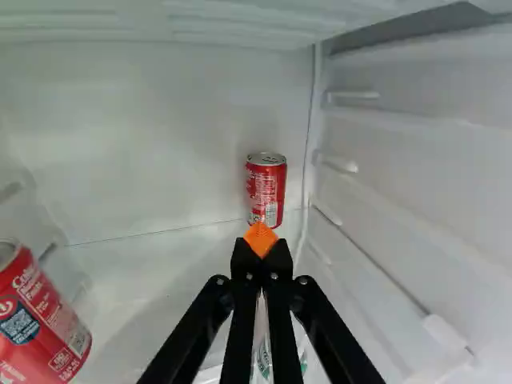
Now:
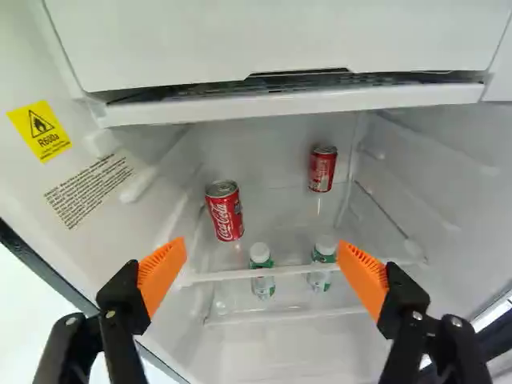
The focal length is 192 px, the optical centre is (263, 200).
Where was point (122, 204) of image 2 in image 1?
out of view
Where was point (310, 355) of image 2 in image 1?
out of view
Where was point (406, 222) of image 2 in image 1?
[419, 279]
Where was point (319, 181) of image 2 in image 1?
[263, 212]
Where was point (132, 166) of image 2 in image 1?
out of view
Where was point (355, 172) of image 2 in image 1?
[313, 192]
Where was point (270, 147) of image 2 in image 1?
[173, 157]
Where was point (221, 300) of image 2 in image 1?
out of view
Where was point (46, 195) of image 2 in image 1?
out of view
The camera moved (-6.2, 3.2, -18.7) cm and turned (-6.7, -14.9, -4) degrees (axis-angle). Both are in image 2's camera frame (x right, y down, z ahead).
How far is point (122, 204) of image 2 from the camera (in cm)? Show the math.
In image 1: out of view, so can't triangulate
Depth ≈ 19.4 cm
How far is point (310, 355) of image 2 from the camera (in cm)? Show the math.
In image 1: out of view, so can't triangulate
Depth ≈ 45.3 cm
